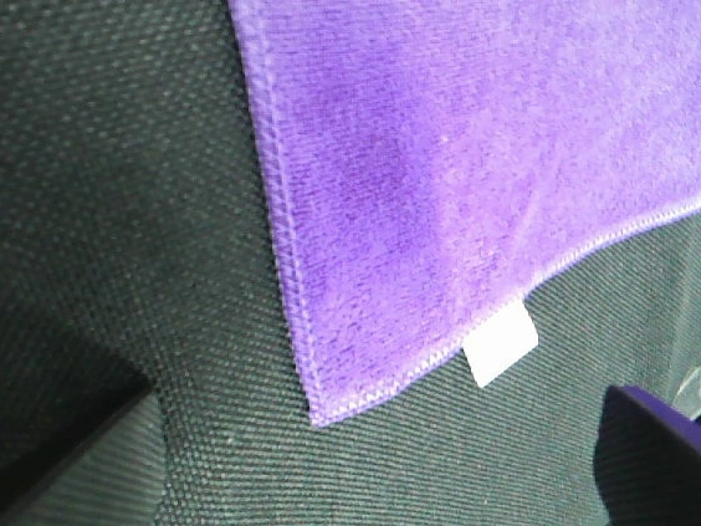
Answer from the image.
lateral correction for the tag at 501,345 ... right
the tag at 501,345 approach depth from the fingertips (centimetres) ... 7.0
